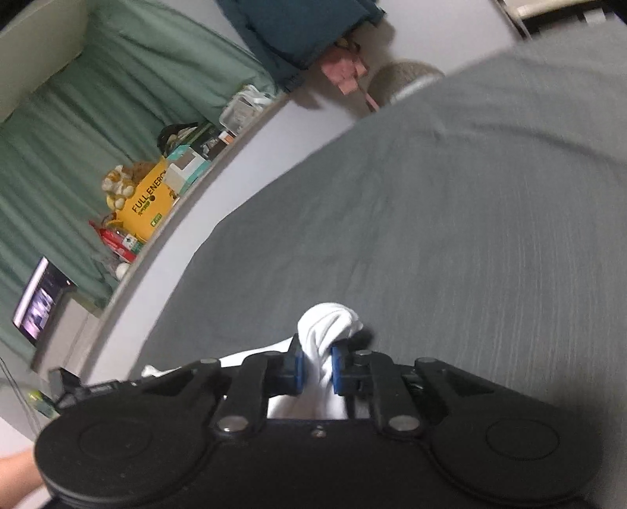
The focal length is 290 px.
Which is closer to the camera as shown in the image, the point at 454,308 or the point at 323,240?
the point at 454,308

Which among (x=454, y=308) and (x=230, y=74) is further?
(x=230, y=74)

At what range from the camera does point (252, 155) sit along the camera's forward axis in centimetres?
110.4

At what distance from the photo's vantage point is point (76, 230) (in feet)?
3.660

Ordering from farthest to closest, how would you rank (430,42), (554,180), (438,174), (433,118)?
(430,42)
(433,118)
(438,174)
(554,180)

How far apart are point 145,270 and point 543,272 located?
947mm

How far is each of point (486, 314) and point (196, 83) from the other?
1636 millimetres

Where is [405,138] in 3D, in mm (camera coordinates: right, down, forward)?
(86, -135, 265)

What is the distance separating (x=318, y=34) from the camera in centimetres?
93.1

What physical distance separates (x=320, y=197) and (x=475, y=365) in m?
0.274

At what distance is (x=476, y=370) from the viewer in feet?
0.306

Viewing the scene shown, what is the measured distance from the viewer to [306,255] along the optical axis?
0.264 m

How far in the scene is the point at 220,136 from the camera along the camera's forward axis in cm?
130.4

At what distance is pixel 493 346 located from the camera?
9.3cm

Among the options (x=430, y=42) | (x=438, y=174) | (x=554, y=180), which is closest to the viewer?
(x=554, y=180)

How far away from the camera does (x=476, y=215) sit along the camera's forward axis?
0.138 m

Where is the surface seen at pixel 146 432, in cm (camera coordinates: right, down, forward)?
(-3.7, 3.4, 4.8)

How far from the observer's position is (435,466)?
4.4 centimetres

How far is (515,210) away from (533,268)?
3.8 centimetres

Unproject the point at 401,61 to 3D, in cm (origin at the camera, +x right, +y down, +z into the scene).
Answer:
(43.6, -112.5, 121.2)

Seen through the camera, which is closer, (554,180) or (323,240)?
(554,180)

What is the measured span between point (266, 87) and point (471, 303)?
55.86 inches

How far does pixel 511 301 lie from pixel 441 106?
24.7 centimetres
